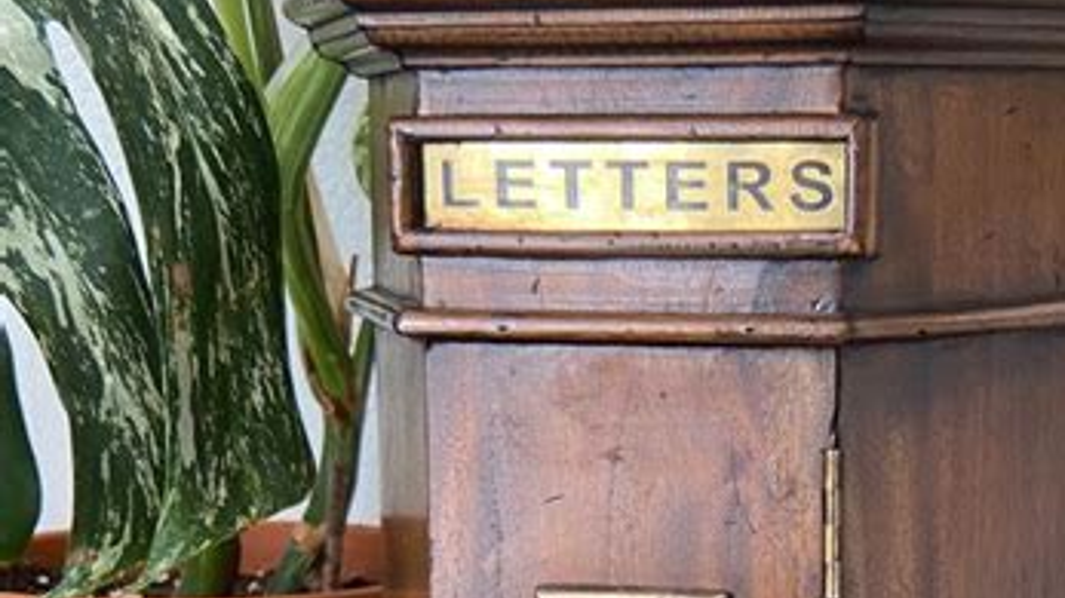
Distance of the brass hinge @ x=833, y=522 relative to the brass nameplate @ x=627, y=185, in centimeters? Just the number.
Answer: 10.1
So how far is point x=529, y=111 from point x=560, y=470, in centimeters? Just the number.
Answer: 9.4
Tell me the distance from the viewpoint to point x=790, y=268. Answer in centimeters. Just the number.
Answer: 104.0
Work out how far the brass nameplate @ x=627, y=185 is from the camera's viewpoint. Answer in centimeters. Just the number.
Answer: 104.5
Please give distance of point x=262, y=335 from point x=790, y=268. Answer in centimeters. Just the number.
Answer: 18.2
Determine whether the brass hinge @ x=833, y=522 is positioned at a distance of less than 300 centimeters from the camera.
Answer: Yep
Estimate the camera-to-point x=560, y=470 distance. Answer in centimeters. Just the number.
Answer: 107.2
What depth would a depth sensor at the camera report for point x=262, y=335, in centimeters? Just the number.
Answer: 114.7
